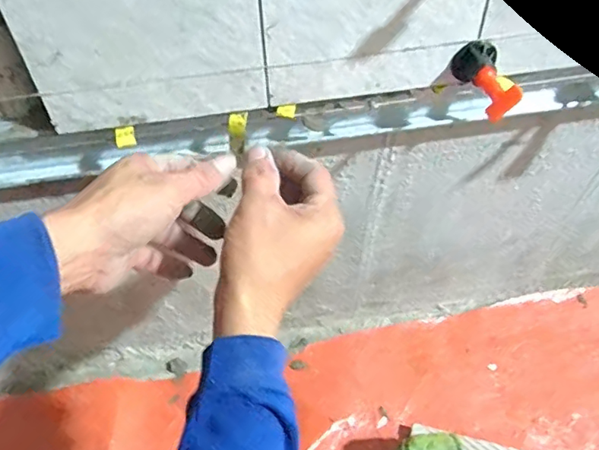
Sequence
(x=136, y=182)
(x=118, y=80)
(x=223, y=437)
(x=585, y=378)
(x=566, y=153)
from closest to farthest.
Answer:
(x=223, y=437) → (x=136, y=182) → (x=118, y=80) → (x=566, y=153) → (x=585, y=378)

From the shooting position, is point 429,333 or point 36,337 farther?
point 429,333

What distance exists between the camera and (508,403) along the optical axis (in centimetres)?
64.0

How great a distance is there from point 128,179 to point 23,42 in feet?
0.35

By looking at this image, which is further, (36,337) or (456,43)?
(456,43)

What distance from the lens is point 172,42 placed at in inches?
13.50

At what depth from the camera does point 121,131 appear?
38.2cm

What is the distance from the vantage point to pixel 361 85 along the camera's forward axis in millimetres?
392

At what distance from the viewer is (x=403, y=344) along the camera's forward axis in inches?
26.78

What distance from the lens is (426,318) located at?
709mm

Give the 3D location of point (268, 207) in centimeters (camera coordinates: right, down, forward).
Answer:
(-1.9, -1.0, 33.1)

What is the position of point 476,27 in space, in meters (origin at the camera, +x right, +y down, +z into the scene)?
(0.121, -0.135, 0.370)

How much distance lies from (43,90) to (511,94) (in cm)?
30.4

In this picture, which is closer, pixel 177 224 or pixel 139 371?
pixel 177 224

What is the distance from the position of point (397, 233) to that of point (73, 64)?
36.4 centimetres

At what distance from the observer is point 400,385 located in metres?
0.65

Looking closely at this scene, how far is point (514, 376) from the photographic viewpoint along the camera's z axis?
65.8cm

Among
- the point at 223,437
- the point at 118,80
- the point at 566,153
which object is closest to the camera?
the point at 223,437

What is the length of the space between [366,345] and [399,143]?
0.30 m

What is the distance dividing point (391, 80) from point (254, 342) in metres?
0.21

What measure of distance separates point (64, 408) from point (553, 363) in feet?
1.94

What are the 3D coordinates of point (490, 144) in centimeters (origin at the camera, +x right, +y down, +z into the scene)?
(17.6, -7.4, 49.8)

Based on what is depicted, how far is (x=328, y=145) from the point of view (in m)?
0.46
